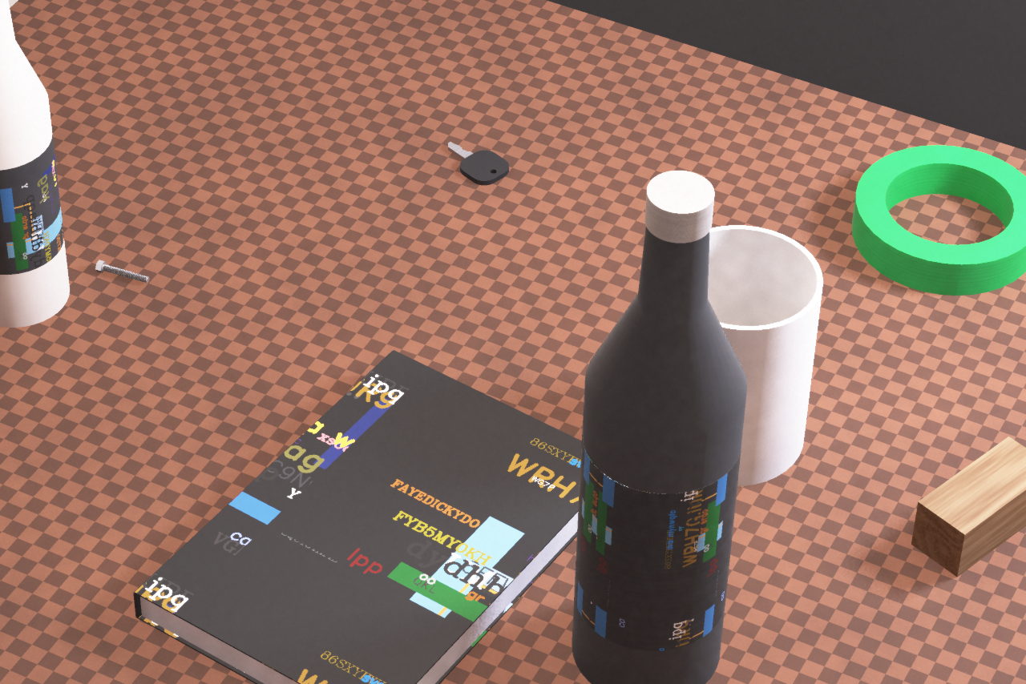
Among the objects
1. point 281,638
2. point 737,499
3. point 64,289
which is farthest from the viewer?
point 64,289

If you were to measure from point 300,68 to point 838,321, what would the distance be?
0.399 metres

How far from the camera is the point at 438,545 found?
1.492 metres

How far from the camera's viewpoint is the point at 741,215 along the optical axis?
5.666 ft

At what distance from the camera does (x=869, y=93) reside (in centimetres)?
209.8

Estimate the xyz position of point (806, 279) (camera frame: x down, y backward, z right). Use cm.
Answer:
(-3.3, -153.2, 15.7)

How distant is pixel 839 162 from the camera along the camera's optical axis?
69.55 inches

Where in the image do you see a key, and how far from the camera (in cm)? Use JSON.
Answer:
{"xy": [480, 165], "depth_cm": 175.2}

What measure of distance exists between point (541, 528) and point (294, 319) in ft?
0.757

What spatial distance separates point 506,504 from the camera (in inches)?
59.66

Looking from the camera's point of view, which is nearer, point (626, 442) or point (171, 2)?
point (626, 442)

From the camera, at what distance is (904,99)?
2086 mm

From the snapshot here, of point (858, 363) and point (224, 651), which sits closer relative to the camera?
point (224, 651)

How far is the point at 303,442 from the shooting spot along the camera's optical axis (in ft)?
5.075

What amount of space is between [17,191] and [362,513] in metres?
0.268

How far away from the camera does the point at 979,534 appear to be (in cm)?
150.1

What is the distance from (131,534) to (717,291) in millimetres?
343

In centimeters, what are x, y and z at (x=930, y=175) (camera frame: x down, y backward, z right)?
(-10.1, -173.5, 25.2)
